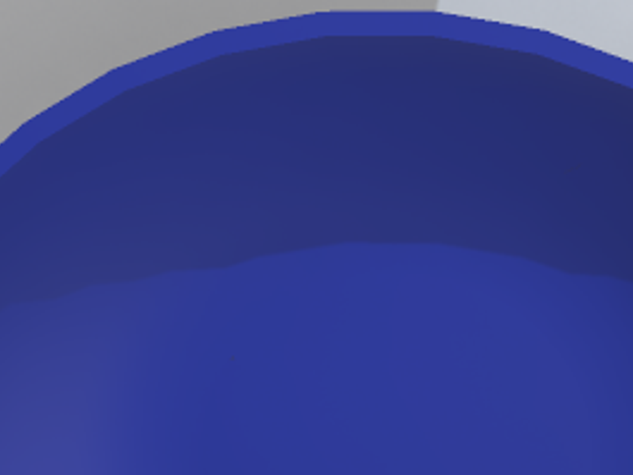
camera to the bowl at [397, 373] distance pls around 21.6 cm
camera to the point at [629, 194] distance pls around 19.2 cm
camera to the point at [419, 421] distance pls around 21.8 cm
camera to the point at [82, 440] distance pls around 21.9 cm
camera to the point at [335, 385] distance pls around 21.7 cm
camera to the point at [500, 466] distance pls around 21.9 cm
